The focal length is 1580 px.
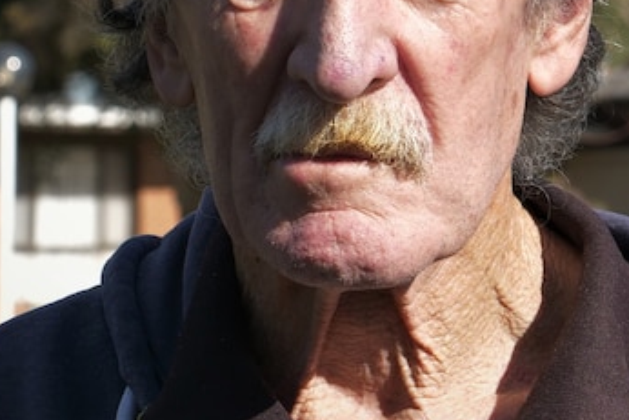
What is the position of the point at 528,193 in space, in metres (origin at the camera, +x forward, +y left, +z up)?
(2.02, -0.27, 0.02)

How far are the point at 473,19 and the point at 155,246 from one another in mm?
609

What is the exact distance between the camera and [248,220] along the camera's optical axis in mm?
1683

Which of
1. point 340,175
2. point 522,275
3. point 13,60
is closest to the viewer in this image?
point 340,175

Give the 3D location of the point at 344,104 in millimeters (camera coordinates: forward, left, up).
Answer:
(1600, -30, 107)

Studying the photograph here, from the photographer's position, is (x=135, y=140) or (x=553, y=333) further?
(x=135, y=140)

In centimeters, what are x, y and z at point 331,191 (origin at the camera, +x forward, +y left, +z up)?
(163, -2, 2)

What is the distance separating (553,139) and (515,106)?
0.85 feet

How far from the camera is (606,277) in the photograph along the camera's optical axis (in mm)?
1834

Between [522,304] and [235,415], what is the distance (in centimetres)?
39

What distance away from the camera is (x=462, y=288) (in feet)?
6.07

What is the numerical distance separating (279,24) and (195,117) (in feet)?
1.24

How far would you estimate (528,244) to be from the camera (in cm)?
194

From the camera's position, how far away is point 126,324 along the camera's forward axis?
74.1 inches

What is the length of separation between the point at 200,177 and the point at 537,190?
437 millimetres

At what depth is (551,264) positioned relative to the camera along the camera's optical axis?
197cm

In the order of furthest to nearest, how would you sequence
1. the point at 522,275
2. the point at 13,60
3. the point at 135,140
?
the point at 135,140 > the point at 13,60 > the point at 522,275

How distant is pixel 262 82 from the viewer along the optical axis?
1656 mm

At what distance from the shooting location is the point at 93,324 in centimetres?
191

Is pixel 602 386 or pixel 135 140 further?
pixel 135 140

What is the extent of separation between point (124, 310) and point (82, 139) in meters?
21.1

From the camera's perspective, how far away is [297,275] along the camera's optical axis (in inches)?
64.8

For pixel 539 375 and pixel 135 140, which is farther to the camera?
pixel 135 140
